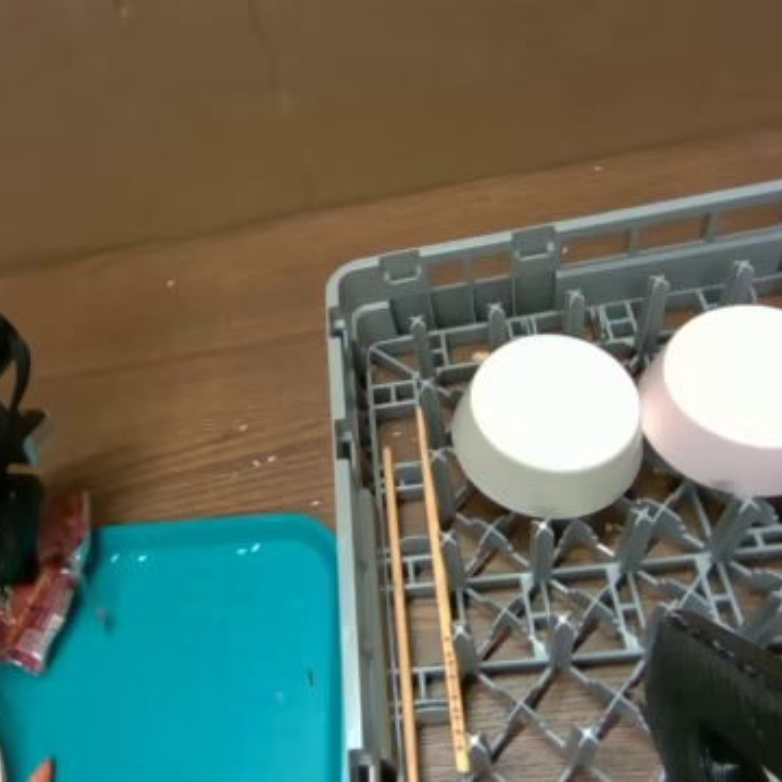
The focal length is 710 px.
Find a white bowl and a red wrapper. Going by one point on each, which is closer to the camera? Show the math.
White bowl: pixel (546, 422), depth ≈ 41.2 cm
Red wrapper: pixel (24, 611), depth ≈ 51.3 cm
Comparison: 41.2 < 51.3
Answer: white bowl
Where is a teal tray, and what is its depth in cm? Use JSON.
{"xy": [183, 691], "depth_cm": 47.2}
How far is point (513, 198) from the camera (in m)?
0.660
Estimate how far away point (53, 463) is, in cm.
61.8
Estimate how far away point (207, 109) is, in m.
0.626
